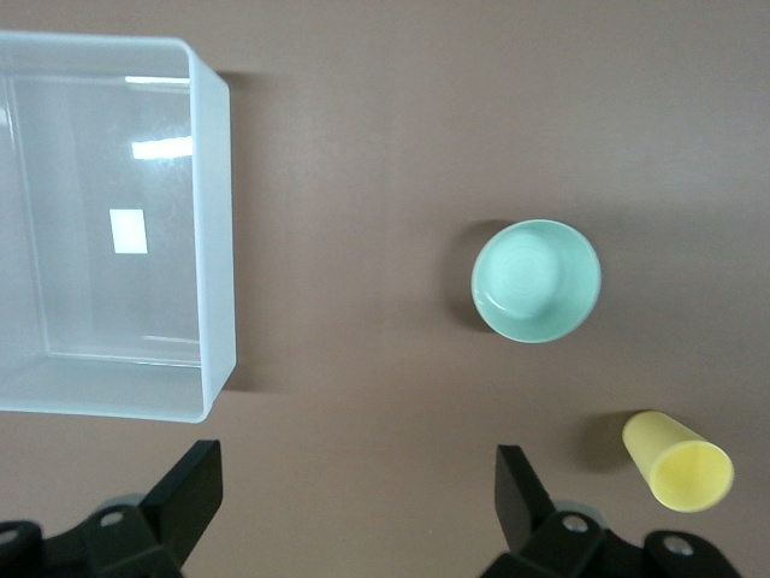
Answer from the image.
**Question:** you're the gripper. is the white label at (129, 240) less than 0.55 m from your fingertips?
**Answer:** Yep

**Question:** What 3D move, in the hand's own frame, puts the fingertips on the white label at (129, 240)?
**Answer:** Left: 0.264 m; up: 0.090 m; forward: 0.333 m

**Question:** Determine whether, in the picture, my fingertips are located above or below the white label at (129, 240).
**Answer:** Below

